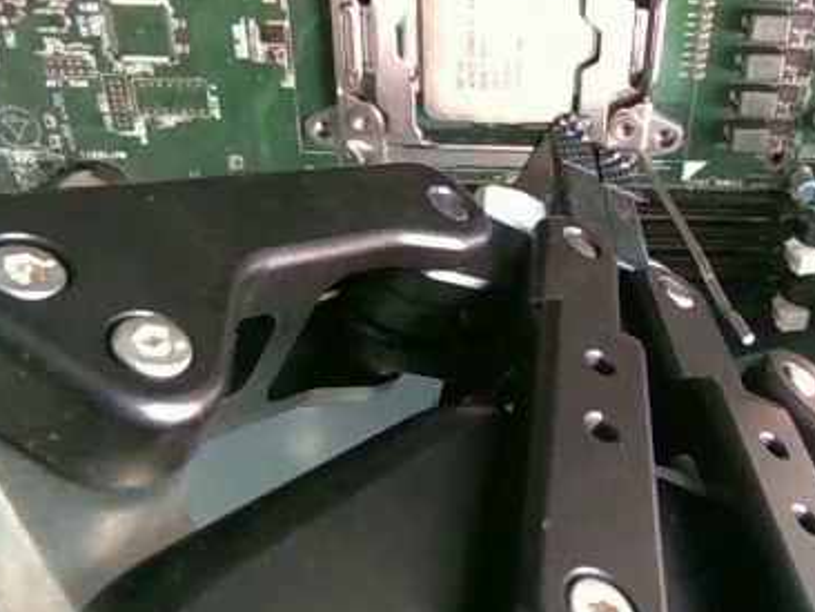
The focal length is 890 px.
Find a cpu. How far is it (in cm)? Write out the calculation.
Location: (499, 41)
Edge pixels: (417, 41), (591, 41)
Apparent size = 591 − 417 = 174 px
Physical size ≈ 4.3 cm
Distance from the camera = focal length × physical size ÷ apparent size = 890 × 4.3 ÷ 174 = 22.0 cm
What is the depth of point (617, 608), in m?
0.06
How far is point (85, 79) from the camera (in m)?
0.23
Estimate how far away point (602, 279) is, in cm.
11.0
